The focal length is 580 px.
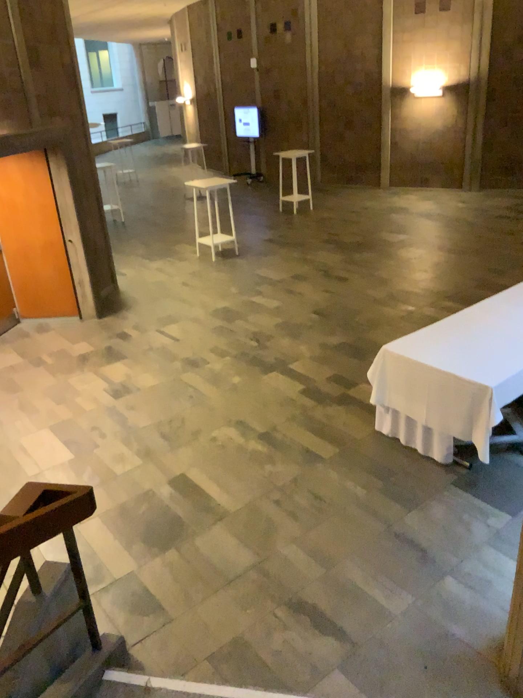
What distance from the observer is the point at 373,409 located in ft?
15.0

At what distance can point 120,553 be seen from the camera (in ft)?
11.5

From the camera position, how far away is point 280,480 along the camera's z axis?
405cm

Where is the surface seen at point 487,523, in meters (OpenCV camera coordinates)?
(1.37, 1.10, 3.52)

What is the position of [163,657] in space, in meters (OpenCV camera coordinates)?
(-0.47, 1.54, 2.85)

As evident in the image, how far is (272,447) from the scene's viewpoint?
4418mm

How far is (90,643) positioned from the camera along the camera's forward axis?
272 centimetres

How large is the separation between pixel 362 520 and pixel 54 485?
1.93 meters

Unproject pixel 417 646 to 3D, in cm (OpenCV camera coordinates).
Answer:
(75, 147, 281)

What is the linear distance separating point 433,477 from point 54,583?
2501 millimetres

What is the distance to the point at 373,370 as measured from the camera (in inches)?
173

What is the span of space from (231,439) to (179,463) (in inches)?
18.4

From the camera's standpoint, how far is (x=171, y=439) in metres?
4.61

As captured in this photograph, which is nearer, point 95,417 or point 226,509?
point 226,509

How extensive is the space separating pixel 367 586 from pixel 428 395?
1397 mm

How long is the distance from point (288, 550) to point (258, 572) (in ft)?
0.78

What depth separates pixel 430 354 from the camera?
4.05 m

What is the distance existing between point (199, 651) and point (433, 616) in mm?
1193

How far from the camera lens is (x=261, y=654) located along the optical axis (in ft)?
9.25
